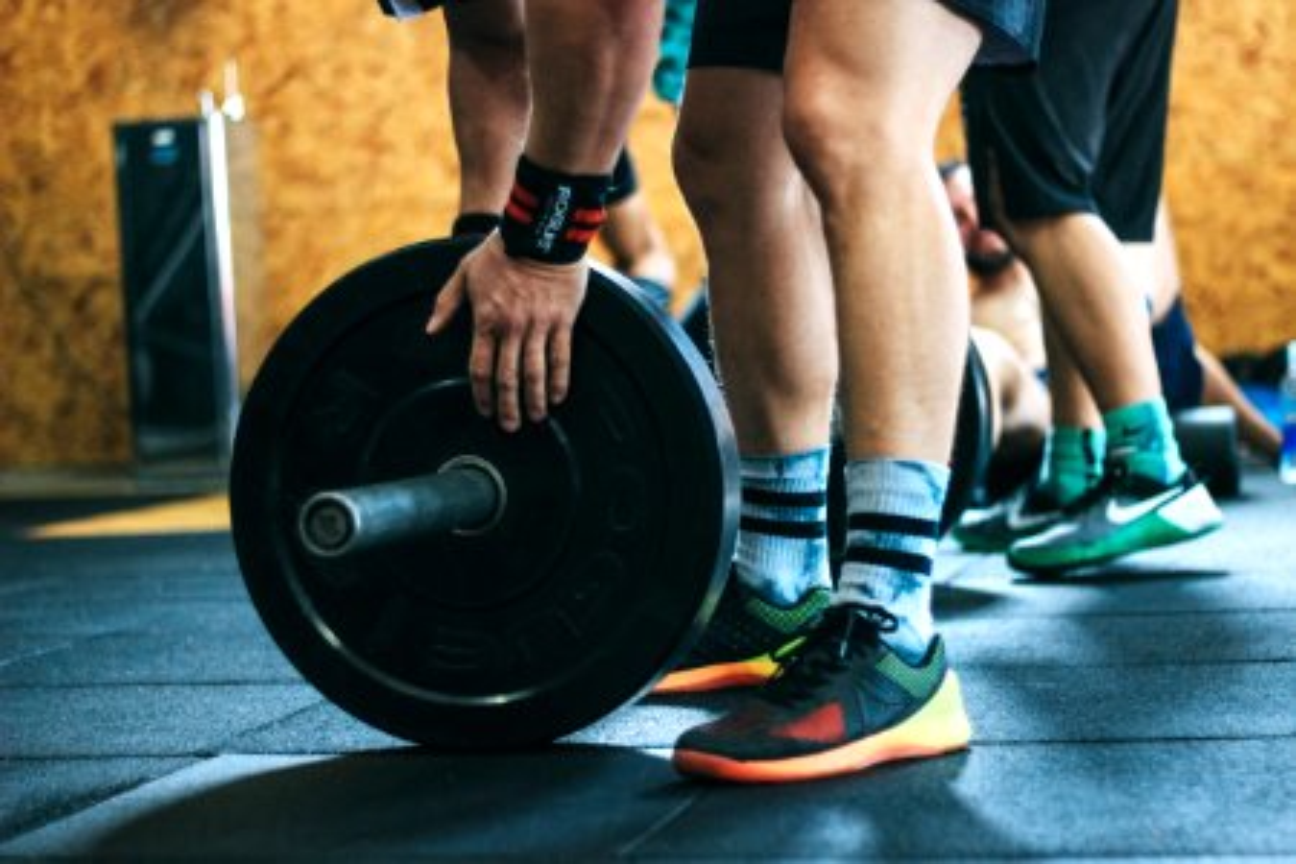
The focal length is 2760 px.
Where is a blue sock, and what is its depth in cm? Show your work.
Position in the image: (894, 542)
Edges: (891, 459), (900, 655)
Size in the image = sqrt((900 - 891)^2 + (655 - 459)^2) = 196 px
True size ≈ 16.9 cm
Distance = focal length * true size / size in the image = 2760 * 16.9 / 196 = 238.0 cm
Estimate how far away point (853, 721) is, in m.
2.336
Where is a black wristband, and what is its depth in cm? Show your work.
Position in the image: (554, 214)
Edges: (502, 237), (609, 185)
Size in the image = sqrt((609 - 502)^2 + (237 - 185)^2) = 119 px
True size ≈ 10.1 cm
Distance = focal length * true size / size in the image = 2760 * 10.1 / 119 = 234.3 cm
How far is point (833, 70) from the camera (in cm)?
234.2
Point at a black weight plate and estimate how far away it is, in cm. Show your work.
Position in the image: (508, 583)
Edges: (237, 450), (727, 571)
Size in the image = sqrt((727 - 237)^2 + (571 - 450)^2) = 505 px
True size ≈ 43.9 cm
Distance = focal length * true size / size in the image = 2760 * 43.9 / 505 = 239.9 cm
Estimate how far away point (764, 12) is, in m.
2.615
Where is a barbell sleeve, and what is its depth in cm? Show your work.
Position in the image: (401, 511)
Edges: (298, 531), (502, 488)
Size in the image = sqrt((502 - 298)^2 + (531 - 488)^2) = 208 px
True size ≈ 17.1 cm
Distance = focal length * true size / size in the image = 2760 * 17.1 / 208 = 226.9 cm
